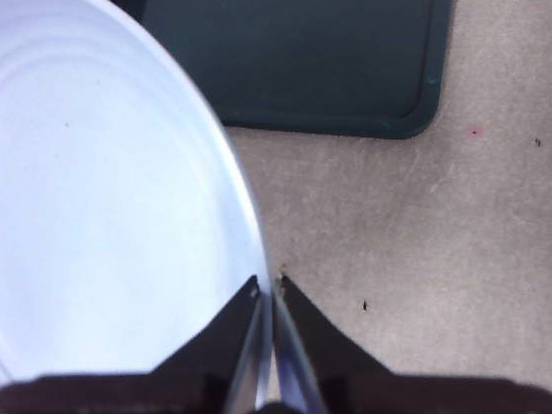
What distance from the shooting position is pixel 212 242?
15.7 centimetres

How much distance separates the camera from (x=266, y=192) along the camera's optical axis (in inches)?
12.75

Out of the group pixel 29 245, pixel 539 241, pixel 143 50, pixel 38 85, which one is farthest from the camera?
pixel 539 241

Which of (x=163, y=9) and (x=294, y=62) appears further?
(x=163, y=9)

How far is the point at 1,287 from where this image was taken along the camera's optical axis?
196 mm

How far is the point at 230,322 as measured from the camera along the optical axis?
0.099 metres

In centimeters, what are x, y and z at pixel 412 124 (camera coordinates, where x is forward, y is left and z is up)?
(30.1, -9.1, 5.5)

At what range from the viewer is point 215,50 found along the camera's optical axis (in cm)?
34.7

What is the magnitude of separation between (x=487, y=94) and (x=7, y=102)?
0.276 meters

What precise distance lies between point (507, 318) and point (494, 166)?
3.73 inches

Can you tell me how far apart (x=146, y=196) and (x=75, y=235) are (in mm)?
41

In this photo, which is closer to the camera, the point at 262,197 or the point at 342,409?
the point at 342,409

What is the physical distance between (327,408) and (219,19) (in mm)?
337

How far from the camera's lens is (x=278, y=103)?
32.9 centimetres

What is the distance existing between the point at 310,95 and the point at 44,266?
211mm

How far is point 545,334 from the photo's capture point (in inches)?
10.60

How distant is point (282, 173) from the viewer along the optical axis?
323mm

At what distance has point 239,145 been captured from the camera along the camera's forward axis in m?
0.335

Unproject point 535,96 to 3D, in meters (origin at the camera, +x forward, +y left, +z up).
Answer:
(0.291, -0.167, 0.071)

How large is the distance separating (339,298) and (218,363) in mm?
225

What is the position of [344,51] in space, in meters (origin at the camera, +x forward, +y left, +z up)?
(0.323, -0.049, 0.112)

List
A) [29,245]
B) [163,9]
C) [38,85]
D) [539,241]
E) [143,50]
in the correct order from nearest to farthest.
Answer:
[143,50] → [38,85] → [29,245] → [539,241] → [163,9]

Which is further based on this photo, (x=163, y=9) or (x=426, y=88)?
(x=163, y=9)
